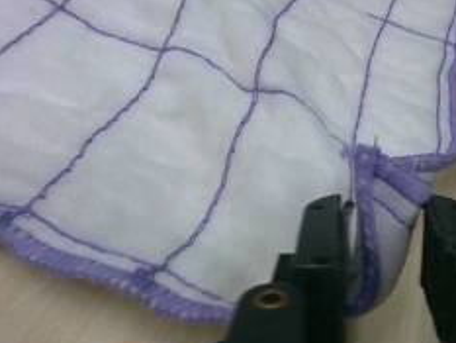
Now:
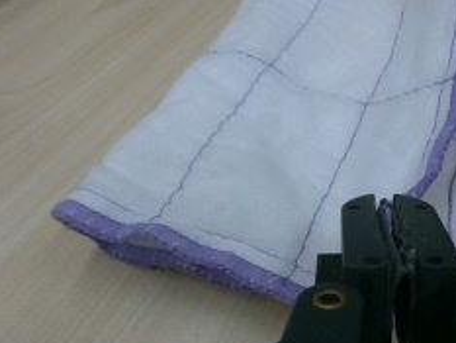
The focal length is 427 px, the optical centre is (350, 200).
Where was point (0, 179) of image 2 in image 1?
out of view
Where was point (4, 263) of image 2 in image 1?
out of view
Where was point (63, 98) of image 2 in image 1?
out of view
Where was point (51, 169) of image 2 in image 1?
out of view
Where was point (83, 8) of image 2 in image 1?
out of view
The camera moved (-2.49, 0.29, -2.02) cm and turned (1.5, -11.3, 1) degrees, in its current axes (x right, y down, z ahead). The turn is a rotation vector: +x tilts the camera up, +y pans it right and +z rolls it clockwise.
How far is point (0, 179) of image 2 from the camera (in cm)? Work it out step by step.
Match in image 1: out of view, so can't triangulate
Depth by eye ~ 15.5 cm
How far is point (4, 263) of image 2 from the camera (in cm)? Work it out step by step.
Match in image 1: out of view, so can't triangulate
Depth by eye ~ 13.7 cm
